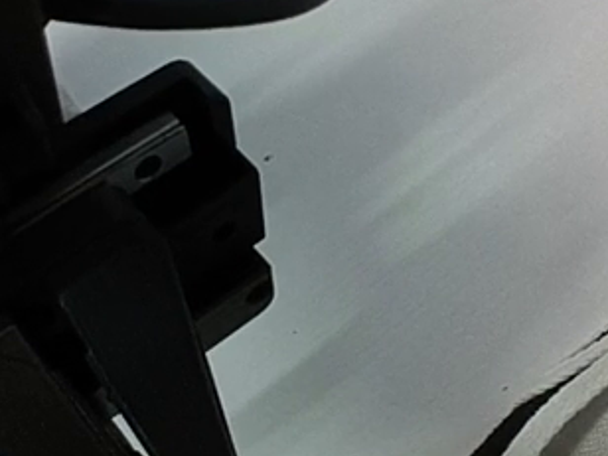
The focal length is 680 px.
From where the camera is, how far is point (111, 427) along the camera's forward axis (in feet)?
0.323

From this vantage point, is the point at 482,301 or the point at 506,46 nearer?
the point at 482,301

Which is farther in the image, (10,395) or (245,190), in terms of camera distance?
(245,190)

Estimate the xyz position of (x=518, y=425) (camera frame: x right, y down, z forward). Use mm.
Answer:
(51, 46, 150)

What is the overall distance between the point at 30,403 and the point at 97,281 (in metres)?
0.022

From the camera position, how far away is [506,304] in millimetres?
233

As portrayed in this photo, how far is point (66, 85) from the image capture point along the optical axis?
0.439 meters

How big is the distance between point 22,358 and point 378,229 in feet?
0.629

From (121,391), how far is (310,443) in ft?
0.481

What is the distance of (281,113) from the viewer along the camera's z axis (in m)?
0.333

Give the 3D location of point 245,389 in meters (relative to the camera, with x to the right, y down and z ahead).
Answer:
(-0.022, 0.062, 0.255)

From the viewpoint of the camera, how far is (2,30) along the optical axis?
0.062m

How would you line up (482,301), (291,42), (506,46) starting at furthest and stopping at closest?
(291,42) → (506,46) → (482,301)

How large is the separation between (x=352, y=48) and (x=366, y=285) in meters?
0.139

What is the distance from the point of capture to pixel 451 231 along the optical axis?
259mm

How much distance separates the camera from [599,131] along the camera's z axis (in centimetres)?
25.6

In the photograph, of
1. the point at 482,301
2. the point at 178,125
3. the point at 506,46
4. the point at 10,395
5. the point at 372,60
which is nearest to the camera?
the point at 10,395

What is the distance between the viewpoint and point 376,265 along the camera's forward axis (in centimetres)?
26.3

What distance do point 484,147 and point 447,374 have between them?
3.89 inches

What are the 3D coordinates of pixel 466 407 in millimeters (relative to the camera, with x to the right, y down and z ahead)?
(55, 60, 218)

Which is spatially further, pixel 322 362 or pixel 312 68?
pixel 312 68

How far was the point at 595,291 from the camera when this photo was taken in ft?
0.727
